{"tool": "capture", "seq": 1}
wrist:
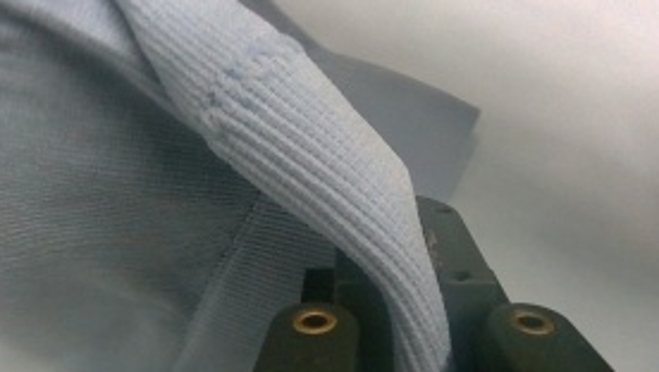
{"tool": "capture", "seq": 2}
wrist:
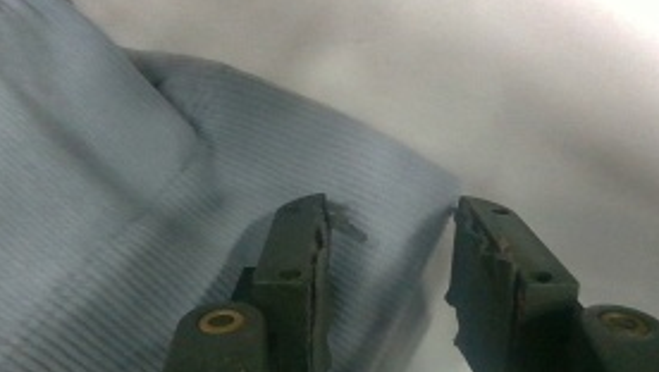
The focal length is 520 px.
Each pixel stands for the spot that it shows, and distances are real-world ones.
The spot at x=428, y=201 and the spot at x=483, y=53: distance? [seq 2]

My estimate is 6.5 cm.

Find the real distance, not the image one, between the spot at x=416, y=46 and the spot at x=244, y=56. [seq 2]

About 5.0 cm.

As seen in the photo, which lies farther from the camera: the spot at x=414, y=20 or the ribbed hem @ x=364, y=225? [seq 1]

That would be the spot at x=414, y=20.

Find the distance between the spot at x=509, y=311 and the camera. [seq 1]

I'd estimate 7.5 cm.

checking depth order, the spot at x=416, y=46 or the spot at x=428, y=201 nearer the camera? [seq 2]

The spot at x=428, y=201.

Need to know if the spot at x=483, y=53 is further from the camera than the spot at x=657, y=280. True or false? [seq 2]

True

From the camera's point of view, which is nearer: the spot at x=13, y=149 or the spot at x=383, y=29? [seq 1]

The closer one is the spot at x=13, y=149.

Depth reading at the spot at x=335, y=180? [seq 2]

Somewhere near 11.5 cm.

